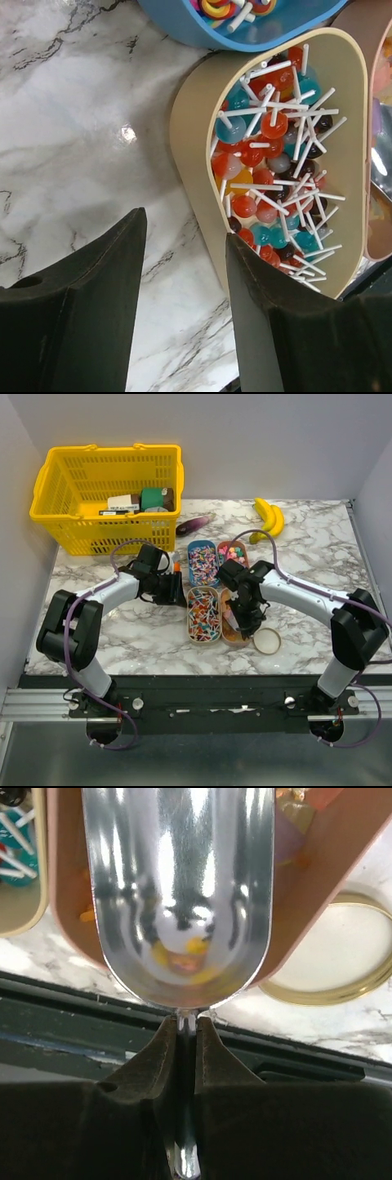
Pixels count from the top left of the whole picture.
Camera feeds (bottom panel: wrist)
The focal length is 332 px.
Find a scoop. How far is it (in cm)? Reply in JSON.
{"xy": [178, 877], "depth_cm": 11.2}
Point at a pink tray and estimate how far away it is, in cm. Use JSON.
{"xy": [337, 852], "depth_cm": 12.0}
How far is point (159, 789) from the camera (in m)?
0.10
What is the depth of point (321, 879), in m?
0.13
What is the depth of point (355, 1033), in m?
0.27
